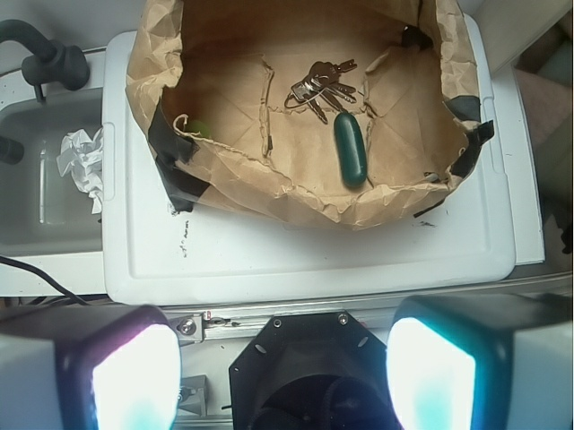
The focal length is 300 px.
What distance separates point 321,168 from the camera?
29.2 cm

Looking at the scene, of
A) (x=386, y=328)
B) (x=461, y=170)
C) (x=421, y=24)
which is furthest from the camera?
(x=386, y=328)

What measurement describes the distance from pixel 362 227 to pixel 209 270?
6.45 inches

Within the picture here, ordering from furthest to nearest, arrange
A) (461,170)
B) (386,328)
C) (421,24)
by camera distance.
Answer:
(386,328) > (421,24) > (461,170)

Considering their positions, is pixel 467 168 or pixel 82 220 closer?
pixel 467 168

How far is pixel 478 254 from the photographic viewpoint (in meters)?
0.281

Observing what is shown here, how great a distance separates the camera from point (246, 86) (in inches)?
11.65

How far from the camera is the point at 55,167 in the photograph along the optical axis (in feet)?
1.013

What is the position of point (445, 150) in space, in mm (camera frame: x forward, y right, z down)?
(265, 158, -63)

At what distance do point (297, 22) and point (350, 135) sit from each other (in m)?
0.127

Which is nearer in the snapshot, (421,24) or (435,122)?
(421,24)

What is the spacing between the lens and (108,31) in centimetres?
30.5

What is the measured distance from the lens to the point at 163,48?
19.2 centimetres

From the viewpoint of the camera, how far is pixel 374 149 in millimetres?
291

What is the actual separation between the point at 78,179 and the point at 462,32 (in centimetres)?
36.7

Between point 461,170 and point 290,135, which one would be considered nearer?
point 461,170

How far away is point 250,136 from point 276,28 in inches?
4.45

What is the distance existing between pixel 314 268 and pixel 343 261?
28 mm

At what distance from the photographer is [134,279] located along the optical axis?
0.287 metres

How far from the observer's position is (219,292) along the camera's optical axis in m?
0.284

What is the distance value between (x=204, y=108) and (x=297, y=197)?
0.182 metres

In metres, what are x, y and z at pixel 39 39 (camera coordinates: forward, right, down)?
(0.257, -0.226, -0.174)

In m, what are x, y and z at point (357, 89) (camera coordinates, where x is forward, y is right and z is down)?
(0.298, 0.086, -0.133)
